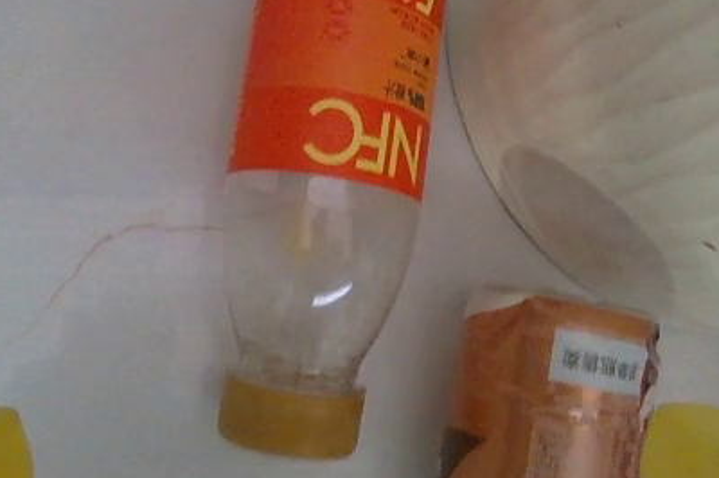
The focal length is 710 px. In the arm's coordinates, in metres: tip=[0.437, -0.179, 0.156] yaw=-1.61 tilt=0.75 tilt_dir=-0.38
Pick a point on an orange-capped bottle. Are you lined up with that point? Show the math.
Orange-capped bottle: pixel (333, 126)
Where the gripper would land if lowered straight down: (222, 402)
Error right in the image ≈ 0.022 m
Error up in the image ≈ 0.070 m
Image right, in the arm's axes = (cos(yaw), sin(yaw)) = (cos(-1.61), sin(-1.61)) = (-0.039, -0.999)
Image up, in the arm's axes = (-sin(yaw), cos(yaw)) = (0.999, -0.039)
Move = error right × image right + error up × image up = 0.022 × (-0.039, -0.999) + 0.070 × (0.999, -0.039) = (0.069, -0.025) m
Goal = tip + move = (0.437, -0.179) + (0.069, -0.025) = (0.506, -0.204) m
Length of the move = √(0.069² + (-0.025)²) = 0.073 m
Lined up (within 0.02 m)? 0.073 ≥ 0.02, so no
